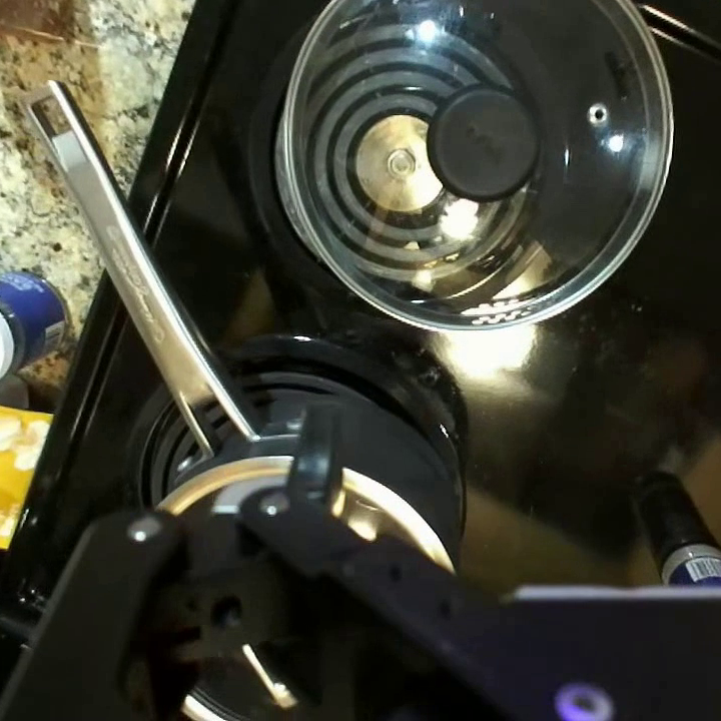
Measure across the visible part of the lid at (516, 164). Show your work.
Physical size ≈ 21.5 cm
Endpoints: (276, 164), (668, 164)
Apparent size = 668 - 276 = 392 px
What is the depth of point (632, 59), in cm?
38.1
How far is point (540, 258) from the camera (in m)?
0.434
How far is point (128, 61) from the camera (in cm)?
47.7
